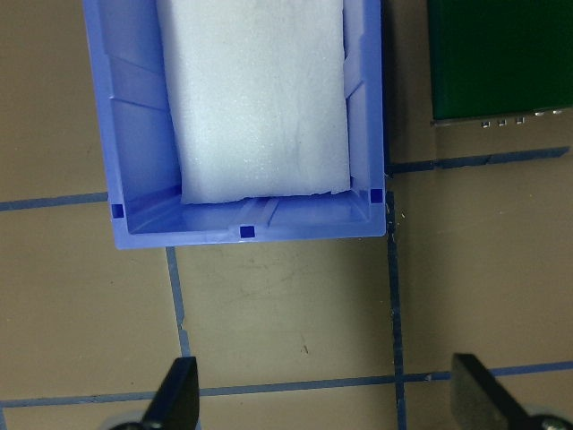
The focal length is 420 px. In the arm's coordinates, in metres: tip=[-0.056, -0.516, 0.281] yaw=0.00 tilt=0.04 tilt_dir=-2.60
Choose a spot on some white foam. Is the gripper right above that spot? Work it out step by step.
White foam: at (253, 66)
Going straight down, the gripper lands at: (311, 234)
Offset right in the image ≈ -0.052 m
Offset up in the image ≈ 0.166 m
Image right, in the arm's axes = (cos(yaw), sin(yaw)) = (cos(0.00), sin(0.00)) = (1.000, 0.000)
Image up, in the arm's axes = (-sin(yaw), cos(yaw)) = (0.000, 1.000)
Move = offset right * image right + offset up * image up = -0.052 * (1.000, 0.000) + 0.166 * (0.000, 1.000) = (-0.052, 0.166) m
Goal = tip + move = (-0.056, -0.516) + (-0.052, 0.166) = (-0.108, -0.350) m
Length of the move = sqrt((-0.052)^2 + 0.166^2) = 0.174 m
Lined up (within 0.02 m)? 0.174 >= 0.02, so no
